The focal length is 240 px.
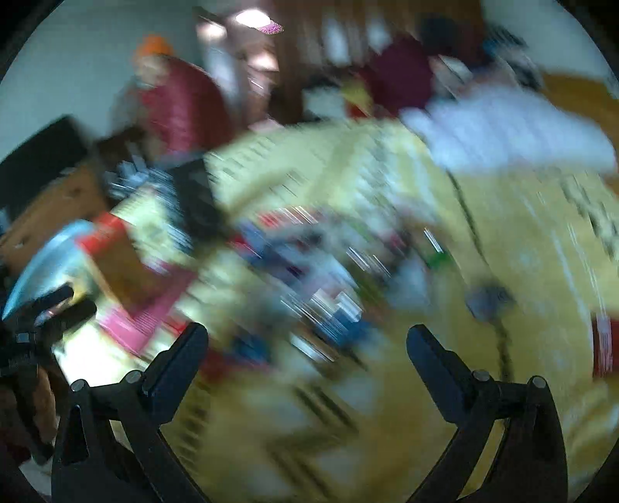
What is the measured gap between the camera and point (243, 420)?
18.8 cm

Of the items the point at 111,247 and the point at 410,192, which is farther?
the point at 410,192

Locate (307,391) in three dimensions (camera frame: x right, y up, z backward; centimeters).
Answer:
(-0.1, -13.3, -20.9)

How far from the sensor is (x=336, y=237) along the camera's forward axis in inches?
12.44

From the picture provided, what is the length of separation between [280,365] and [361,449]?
12.6 cm

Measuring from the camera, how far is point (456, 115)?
0.567 metres

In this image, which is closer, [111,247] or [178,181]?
[111,247]

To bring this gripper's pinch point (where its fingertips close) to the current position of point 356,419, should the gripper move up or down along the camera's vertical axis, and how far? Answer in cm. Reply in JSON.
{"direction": "down", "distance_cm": 11.3}

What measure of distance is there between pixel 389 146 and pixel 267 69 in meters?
2.474

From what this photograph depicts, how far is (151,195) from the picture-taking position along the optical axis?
678mm

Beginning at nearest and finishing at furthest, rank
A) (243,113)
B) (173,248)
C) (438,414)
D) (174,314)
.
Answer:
(438,414)
(174,314)
(173,248)
(243,113)

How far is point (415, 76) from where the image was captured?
106.7cm

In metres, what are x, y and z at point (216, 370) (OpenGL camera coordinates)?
(-0.107, -0.131, -0.236)

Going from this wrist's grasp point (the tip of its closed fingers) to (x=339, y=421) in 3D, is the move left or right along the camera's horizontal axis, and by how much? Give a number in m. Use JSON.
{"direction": "right", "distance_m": 0.027}

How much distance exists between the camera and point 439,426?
0.150 metres

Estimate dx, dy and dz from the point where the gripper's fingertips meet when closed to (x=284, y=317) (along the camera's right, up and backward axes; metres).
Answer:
(-0.030, -0.036, -0.147)

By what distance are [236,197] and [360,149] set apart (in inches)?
17.83

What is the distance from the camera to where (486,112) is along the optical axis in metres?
0.486

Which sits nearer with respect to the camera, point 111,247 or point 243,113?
point 111,247

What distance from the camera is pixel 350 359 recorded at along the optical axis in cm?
23.0

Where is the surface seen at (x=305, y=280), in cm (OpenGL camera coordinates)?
(-0.4, -2.9, -29.0)

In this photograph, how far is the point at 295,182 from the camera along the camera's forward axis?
1.913ft

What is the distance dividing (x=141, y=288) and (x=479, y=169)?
817 mm

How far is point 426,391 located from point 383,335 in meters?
0.082

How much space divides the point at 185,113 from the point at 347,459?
3.539 ft

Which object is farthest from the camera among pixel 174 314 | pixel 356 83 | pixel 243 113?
pixel 243 113

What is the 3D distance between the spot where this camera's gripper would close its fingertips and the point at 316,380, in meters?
0.125
